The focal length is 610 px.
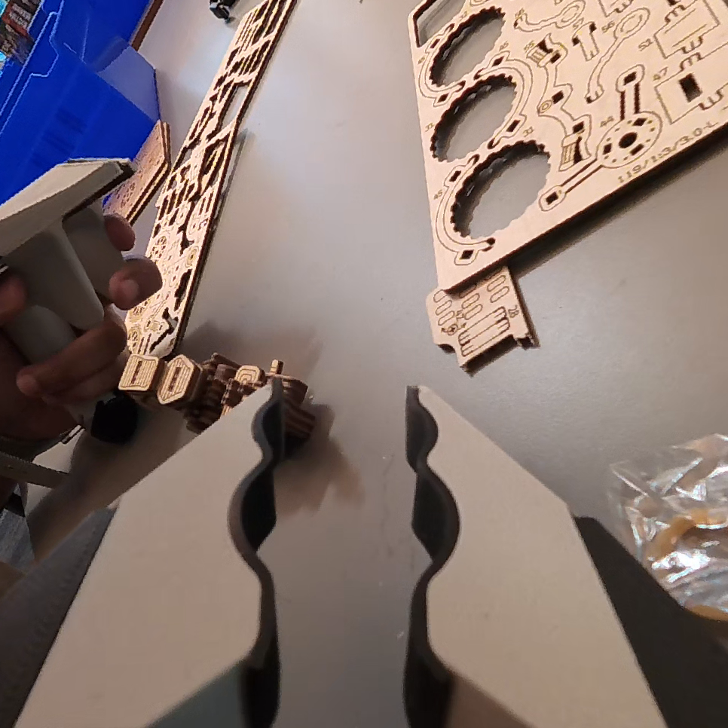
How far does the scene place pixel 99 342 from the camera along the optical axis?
11.93 inches

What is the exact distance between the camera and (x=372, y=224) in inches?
9.81

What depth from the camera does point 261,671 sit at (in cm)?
6.7

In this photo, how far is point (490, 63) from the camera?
0.754 ft

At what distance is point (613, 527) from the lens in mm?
126

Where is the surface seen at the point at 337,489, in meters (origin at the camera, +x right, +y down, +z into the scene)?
(-0.009, 0.043, 0.194)

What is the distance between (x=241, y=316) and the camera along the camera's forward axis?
0.298 metres

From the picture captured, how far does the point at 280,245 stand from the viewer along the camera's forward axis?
11.82 inches

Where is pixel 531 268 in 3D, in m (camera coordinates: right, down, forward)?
(0.047, -0.025, 0.177)

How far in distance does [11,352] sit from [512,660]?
311 millimetres

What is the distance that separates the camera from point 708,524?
0.112 metres

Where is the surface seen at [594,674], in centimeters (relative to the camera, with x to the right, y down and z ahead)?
(2.6, 3.6, 6.6)

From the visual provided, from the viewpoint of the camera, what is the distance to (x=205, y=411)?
8.55 inches
